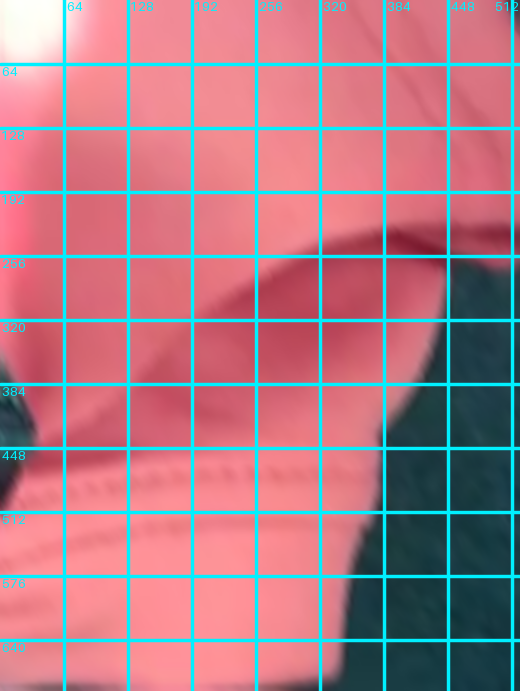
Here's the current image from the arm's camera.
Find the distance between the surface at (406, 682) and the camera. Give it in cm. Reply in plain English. The camera depth at the surface at (406, 682) is 15.9cm.
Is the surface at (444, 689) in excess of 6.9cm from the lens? yep
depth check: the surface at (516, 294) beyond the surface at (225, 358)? yep
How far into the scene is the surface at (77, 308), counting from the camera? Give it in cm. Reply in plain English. The surface at (77, 308) lies at roughly 13.6cm from the camera.
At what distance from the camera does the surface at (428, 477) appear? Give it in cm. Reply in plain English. The image puts the surface at (428, 477) at a depth of 16.2cm.
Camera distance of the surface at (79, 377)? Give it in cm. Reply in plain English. From the viewpoint of this photo, the surface at (79, 377) is 13.6cm away.
